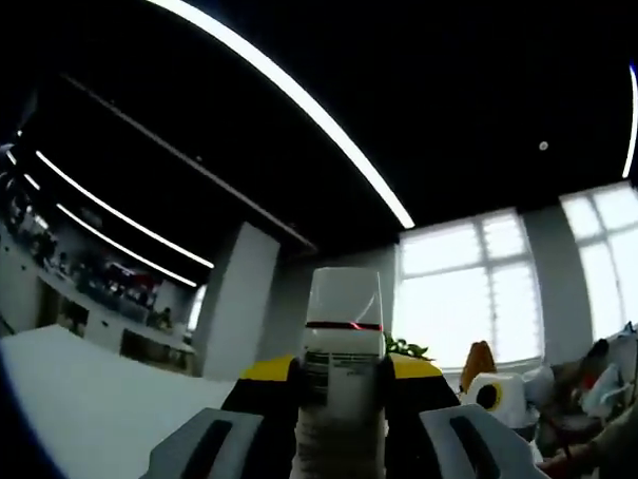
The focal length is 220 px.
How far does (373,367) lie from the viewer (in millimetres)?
92

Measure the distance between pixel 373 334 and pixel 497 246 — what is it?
2.734 meters

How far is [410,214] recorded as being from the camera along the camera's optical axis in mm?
2412

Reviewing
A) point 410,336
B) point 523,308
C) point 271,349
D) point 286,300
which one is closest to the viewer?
point 523,308

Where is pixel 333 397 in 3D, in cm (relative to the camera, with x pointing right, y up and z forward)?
(0.6, -7.3, 8.6)

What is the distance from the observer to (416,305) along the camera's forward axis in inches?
91.46

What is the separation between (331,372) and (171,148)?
286.7cm

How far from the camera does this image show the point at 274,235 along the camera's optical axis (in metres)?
3.513

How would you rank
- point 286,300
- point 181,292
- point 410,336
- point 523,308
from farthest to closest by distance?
point 181,292
point 286,300
point 410,336
point 523,308

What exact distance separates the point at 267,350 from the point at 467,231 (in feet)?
11.505

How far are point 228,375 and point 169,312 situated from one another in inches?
106.14

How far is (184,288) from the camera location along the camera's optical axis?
4356mm

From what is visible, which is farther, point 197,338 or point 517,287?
point 197,338

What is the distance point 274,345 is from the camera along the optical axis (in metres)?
3.317

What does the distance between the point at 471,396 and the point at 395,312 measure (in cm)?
253.4

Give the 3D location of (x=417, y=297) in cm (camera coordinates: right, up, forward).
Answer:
(113.9, -66.1, 236.9)

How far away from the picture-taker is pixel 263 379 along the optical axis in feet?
0.274

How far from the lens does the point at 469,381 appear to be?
81.7 cm

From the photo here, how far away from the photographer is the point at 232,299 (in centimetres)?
264.2

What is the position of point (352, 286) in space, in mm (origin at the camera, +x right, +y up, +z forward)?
(18, -25, 117)

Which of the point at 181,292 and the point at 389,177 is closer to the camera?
the point at 389,177

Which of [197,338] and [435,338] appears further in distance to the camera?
[197,338]

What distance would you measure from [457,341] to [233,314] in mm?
2629
